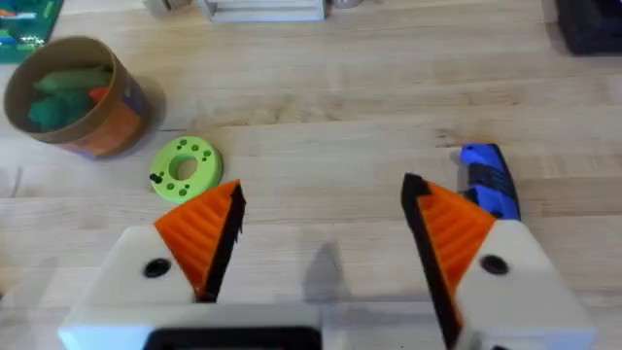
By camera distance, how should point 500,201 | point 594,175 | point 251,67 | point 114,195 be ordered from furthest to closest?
point 251,67 > point 114,195 > point 594,175 > point 500,201

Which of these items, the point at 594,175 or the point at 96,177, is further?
the point at 96,177

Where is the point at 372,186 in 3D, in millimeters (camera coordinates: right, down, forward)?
(71, 20, 440)

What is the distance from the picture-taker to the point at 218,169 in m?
0.457

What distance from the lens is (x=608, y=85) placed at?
457 millimetres

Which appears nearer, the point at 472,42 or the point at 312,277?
the point at 312,277

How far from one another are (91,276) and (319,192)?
0.298 meters

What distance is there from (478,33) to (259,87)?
323 millimetres

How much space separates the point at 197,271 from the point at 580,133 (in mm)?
492

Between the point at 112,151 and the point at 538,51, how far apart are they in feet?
1.941

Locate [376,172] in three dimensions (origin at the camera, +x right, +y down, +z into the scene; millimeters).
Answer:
(77, 3, 446)

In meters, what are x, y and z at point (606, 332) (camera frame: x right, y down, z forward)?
(0.295, 0.164, 0.360)

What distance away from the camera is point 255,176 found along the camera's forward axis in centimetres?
46.2

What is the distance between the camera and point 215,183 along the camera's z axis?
1.487ft

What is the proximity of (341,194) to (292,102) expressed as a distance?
151 millimetres

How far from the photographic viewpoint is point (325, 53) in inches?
20.50

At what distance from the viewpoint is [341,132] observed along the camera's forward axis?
47.1cm

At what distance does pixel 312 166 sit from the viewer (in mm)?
458

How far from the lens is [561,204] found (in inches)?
16.12

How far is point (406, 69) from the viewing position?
497 mm

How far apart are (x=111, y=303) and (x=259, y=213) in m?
0.340

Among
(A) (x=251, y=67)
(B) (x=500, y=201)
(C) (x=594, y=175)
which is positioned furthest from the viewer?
(A) (x=251, y=67)

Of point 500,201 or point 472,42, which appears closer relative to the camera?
point 500,201
